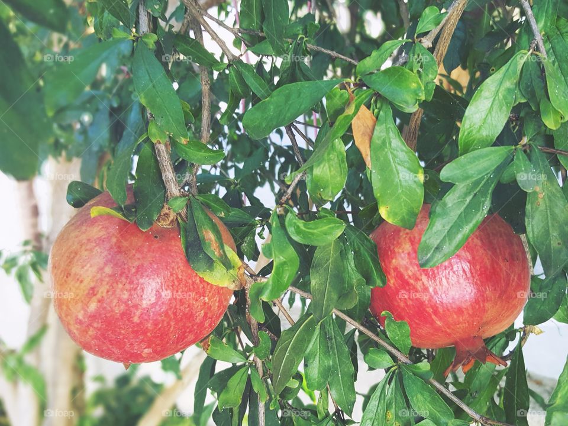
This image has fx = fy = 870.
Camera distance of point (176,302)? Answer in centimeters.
Roughly 42.6 centimeters.
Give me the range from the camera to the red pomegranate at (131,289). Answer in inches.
I'd say 16.4 inches.
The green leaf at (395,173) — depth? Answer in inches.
Close to 16.1 inches.
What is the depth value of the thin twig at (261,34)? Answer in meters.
It's about 0.477 meters away.
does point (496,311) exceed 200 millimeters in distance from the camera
yes
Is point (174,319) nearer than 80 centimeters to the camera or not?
yes
